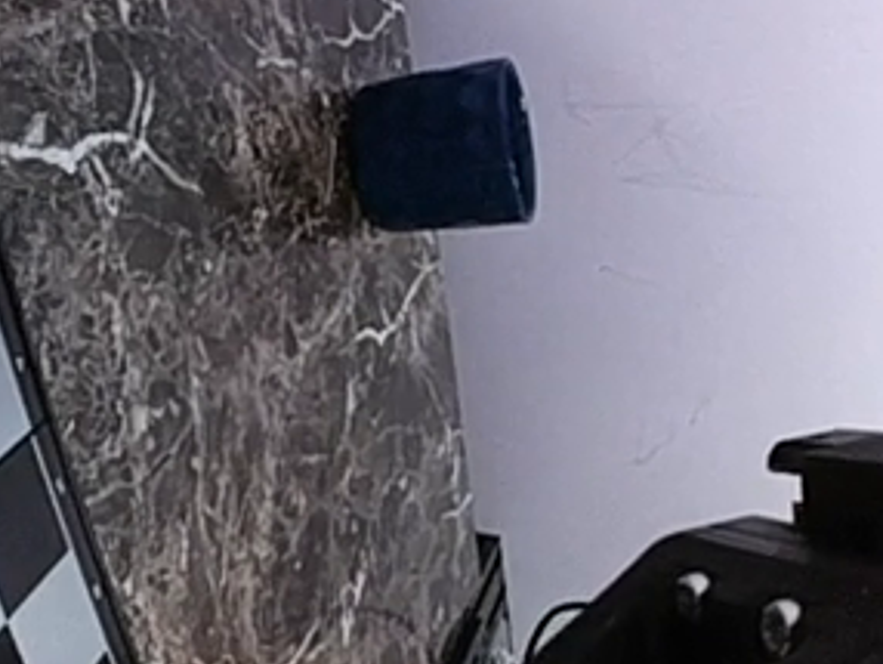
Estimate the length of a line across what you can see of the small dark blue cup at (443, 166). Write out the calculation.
Physical span: about 8.1 cm
Endpoints: (428, 73), (454, 226)
Span in the image = sqrt((454 - 428)^2 + (226 - 73)^2) = 155 px
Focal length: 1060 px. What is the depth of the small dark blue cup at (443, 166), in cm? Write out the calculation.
Depth = focal length * physical span / span in the image = 1060 * 8.1 / 155 = 55.4 cm
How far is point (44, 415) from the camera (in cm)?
25.4
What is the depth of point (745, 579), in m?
0.130
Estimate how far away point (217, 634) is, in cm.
36.8
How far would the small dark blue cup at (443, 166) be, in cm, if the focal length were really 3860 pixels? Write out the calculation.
Depth = focal length * physical span / span in the image = 3860 * 8.1 / 155 = 201.7 cm
